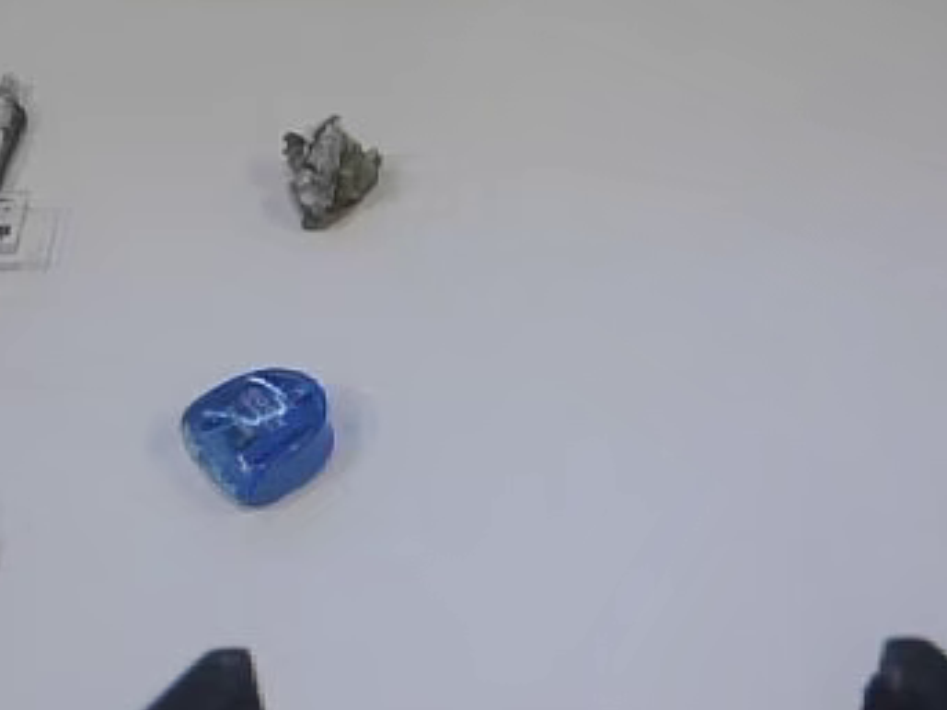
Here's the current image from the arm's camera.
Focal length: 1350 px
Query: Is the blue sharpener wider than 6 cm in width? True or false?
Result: False
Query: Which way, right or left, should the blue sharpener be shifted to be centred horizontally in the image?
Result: Right
